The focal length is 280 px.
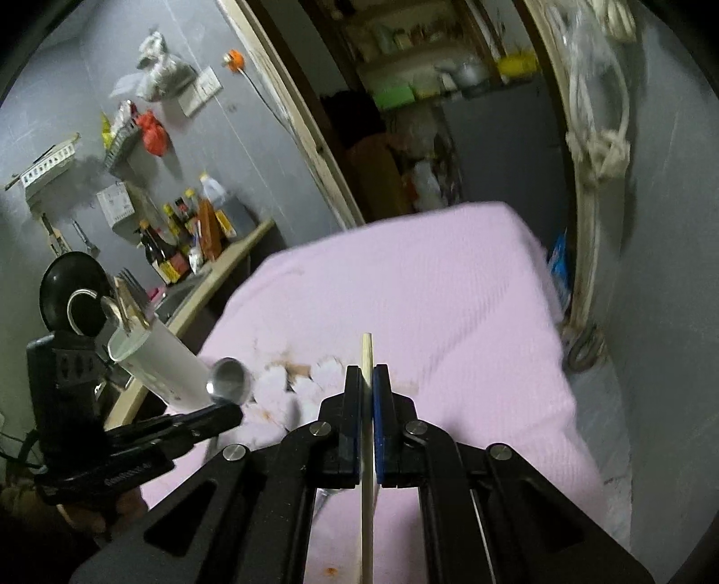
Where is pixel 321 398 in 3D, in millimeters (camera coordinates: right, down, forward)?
(-36, 85, 234)

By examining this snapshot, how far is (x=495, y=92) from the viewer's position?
670 millimetres

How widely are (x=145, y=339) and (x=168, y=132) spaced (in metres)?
0.895

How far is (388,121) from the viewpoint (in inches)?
61.41

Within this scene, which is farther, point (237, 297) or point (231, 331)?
point (237, 297)

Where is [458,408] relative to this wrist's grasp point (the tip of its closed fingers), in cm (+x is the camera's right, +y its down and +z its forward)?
(6.8, 3.8, 4.9)

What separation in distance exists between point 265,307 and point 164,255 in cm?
66.6

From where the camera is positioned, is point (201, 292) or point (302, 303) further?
point (201, 292)

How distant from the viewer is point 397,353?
0.240 meters

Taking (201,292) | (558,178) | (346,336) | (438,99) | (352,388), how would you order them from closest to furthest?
(352,388), (346,336), (201,292), (558,178), (438,99)

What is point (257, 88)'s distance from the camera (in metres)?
0.539

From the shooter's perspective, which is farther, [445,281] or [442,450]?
[445,281]

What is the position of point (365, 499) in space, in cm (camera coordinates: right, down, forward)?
(0.2, 8.0, 9.2)

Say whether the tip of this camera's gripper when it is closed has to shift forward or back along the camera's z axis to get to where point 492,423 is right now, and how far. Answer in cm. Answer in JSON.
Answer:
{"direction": "forward", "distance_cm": 2.8}

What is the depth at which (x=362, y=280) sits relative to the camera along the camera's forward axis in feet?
1.116

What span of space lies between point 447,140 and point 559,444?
3.775ft

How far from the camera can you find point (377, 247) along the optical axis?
15.08 inches

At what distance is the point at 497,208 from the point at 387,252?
6.98 inches

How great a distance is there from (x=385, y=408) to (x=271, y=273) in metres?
0.410

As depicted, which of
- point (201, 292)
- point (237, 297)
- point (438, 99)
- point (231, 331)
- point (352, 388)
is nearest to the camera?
point (352, 388)

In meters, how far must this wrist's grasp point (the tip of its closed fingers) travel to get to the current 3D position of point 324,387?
0.125

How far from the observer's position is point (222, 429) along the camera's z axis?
0.513ft

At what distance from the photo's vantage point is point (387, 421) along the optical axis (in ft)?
0.278

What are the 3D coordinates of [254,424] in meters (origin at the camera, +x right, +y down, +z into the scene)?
(-0.104, 0.118, 0.236)

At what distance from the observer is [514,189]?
2.968ft

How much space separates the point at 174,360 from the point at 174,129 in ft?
2.901

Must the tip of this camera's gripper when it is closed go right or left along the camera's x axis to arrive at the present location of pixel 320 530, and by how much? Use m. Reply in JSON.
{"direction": "left", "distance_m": 0.029}
